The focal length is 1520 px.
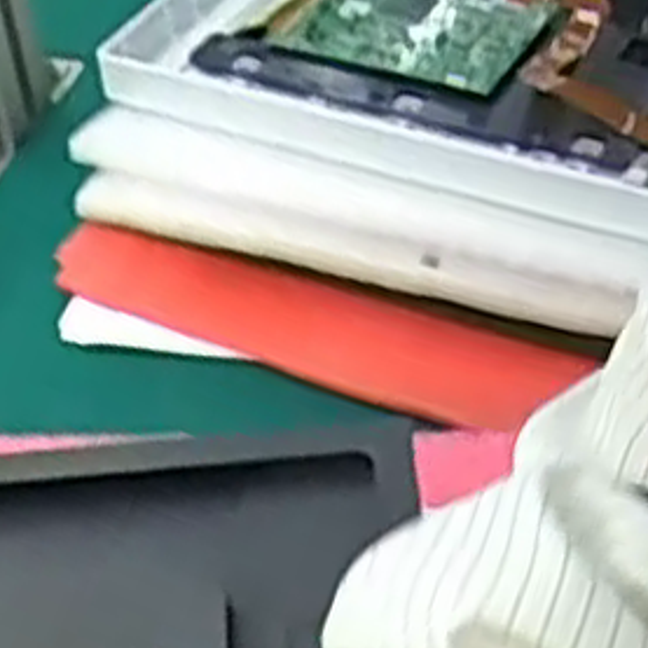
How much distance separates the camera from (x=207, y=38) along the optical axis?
2.001ft

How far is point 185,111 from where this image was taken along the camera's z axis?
57.3 cm

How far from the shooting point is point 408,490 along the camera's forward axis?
1.421ft

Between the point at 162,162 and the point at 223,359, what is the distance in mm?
75

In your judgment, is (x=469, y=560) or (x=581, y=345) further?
(x=581, y=345)

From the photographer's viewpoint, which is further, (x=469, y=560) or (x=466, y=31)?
(x=466, y=31)

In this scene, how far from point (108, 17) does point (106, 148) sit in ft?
2.661

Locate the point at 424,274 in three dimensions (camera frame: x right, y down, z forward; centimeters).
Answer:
(3.4, -1.6, 52.3)

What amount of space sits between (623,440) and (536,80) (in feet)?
0.883

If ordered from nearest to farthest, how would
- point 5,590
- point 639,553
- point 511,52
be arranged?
point 639,553, point 5,590, point 511,52

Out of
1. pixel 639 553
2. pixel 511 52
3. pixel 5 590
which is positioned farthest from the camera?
pixel 511 52

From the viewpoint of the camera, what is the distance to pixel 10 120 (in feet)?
2.155

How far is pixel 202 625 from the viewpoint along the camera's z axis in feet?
1.310

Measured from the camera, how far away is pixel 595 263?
49.9cm

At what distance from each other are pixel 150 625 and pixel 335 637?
0.439 ft

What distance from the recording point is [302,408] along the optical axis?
0.533 meters

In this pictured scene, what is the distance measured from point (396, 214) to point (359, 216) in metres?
0.013

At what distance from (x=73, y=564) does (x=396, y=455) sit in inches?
3.88

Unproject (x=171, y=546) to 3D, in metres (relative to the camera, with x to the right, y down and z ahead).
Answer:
(-0.043, 0.062, 0.421)

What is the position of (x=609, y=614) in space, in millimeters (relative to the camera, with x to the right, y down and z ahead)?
(48, 48, 249)

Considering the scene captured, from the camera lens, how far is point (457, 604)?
0.252 meters

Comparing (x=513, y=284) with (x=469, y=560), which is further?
(x=513, y=284)

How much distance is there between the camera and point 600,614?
0.818 feet
